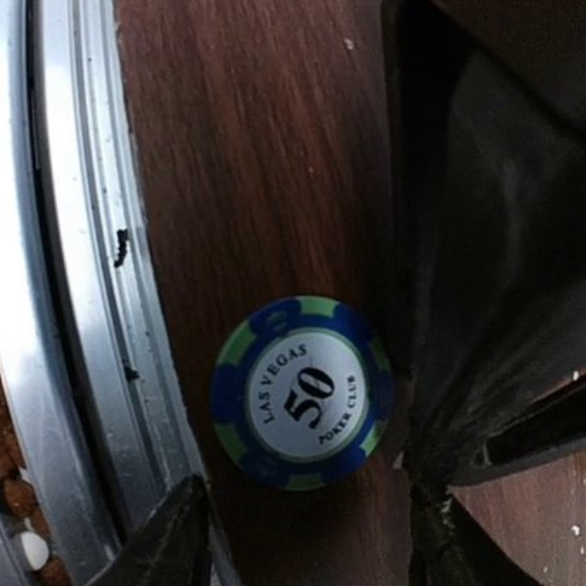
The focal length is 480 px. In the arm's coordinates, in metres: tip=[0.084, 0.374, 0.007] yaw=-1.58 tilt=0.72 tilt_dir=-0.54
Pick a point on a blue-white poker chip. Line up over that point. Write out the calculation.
Blue-white poker chip: at (303, 383)
Spot straight below the gripper: (307, 499)
Gap right in the image ~ -0.001 m
Gap up in the image ~ 0.026 m
Image right, in the arm's axes = (cos(yaw), sin(yaw)) = (cos(-1.58), sin(-1.58)) = (-0.009, -1.000)
Image up, in the arm's axes = (-sin(yaw), cos(yaw)) = (1.000, -0.009)
Move = gap right * image right + gap up * image up = -0.001 * (-0.009, -1.000) + 0.026 * (1.000, -0.009) = (0.026, 0.001) m
New position = tip + move = (0.084, 0.374) + (0.026, 0.001) = (0.110, 0.375) m
Distance to move = sqrt(0.026**2 + 0.001**2) = 0.026 m
Already lined up (within 0.02 m)? 0.026 >= 0.02, so no
